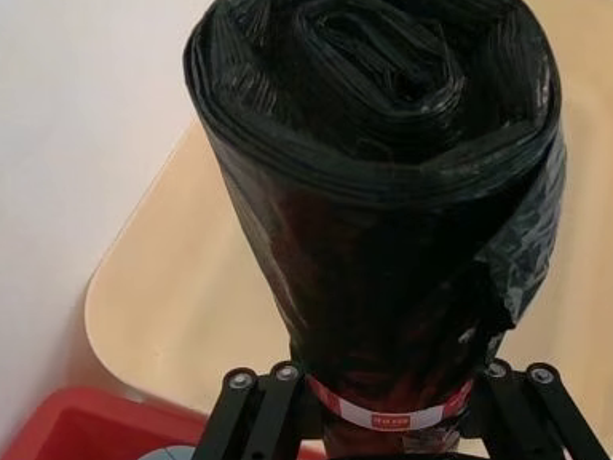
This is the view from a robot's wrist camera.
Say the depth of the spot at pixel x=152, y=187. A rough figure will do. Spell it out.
Thirty-three centimetres
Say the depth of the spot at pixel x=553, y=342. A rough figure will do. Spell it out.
Thirty-four centimetres
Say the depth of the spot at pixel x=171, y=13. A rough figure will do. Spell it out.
Thirty-one centimetres
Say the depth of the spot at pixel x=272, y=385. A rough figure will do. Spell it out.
Fifteen centimetres
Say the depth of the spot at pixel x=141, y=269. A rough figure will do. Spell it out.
Thirty-three centimetres
